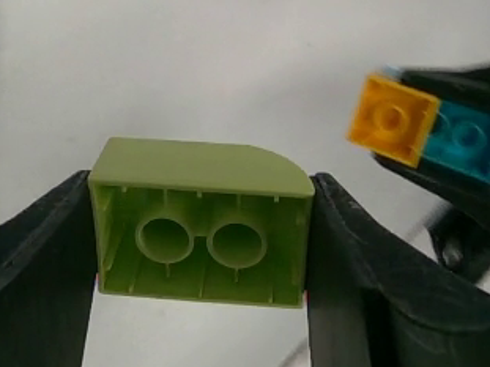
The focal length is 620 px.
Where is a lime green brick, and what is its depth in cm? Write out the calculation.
Pixel: (199, 221)
Edges: (193, 300), (203, 144)
Size in the image = √((203 − 193)² + (300 − 144)²) = 156 px
Real size ≈ 3.6 cm
Distance from the camera = focal length × real size ÷ size in the image = 620 × 3.6 ÷ 156 = 14.3 cm
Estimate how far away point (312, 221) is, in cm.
11.0
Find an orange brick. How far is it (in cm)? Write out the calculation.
Pixel: (394, 118)
Edges: (358, 106), (428, 133)
Size in the image = √((428 − 358)² + (133 − 106)²) = 75 px
Real size ≈ 3.2 cm
Distance from the camera = focal length × real size ÷ size in the image = 620 × 3.2 ÷ 75 = 26.5 cm
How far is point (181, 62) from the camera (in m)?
0.397
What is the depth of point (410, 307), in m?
0.070
